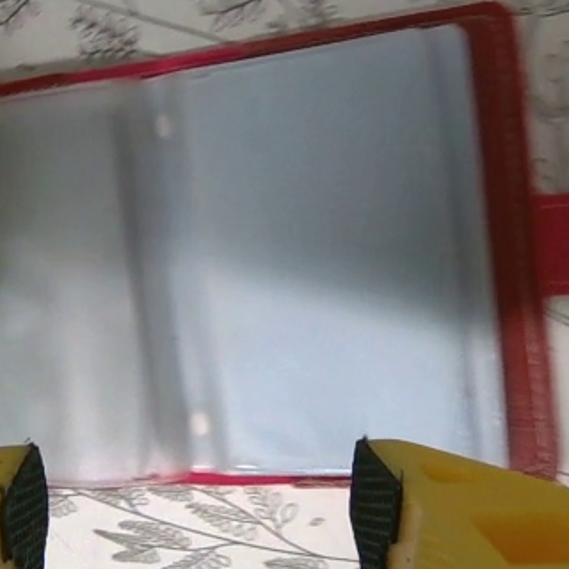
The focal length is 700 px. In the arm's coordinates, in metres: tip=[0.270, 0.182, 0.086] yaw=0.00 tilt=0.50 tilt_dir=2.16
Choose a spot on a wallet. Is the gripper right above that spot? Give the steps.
Wallet: pixel (235, 258)
Going straight down, the gripper lands at: (286, 353)
Error right in the picture ≈ -0.012 m
Error up in the picture ≈ 0.022 m
Picture right, in the arm's axes = (cos(yaw), sin(yaw)) = (cos(0.00), sin(0.00)) = (1.000, 0.000)
Picture up, in the arm's axes = (-sin(yaw), cos(yaw)) = (0.000, 1.000)
Move = error right × picture right + error up × picture up = -0.012 × (1.000, 0.000) + 0.022 × (0.000, 1.000) = (-0.012, 0.022) m
Goal = tip + move = (0.270, 0.182) + (-0.012, 0.022) = (0.258, 0.204) m
Length of the move = √((-0.012)² + 0.022²) = 0.025 m
Lined up (within 0.02 m)? 0.025 ≥ 0.02, so no
